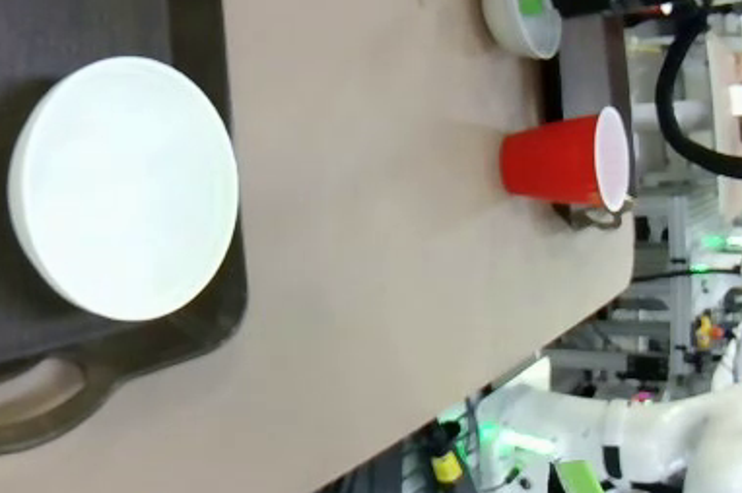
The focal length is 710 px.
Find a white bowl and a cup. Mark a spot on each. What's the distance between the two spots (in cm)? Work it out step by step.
White bowl: at (123, 171), depth ≈ 28.8 cm
Cup: at (572, 162), depth ≈ 62.3 cm
Difference in the image plane ≈ 31.4 cm
Depth difference = 62.3 - 28.8 = 33.5 cm
Straight-line distance = √(difference in the image plane² + depth difference²) = √(31.4² + 33.5²) = 45.9 cm
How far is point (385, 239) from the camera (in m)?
0.529
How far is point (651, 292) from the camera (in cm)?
225.3
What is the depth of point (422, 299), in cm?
56.7
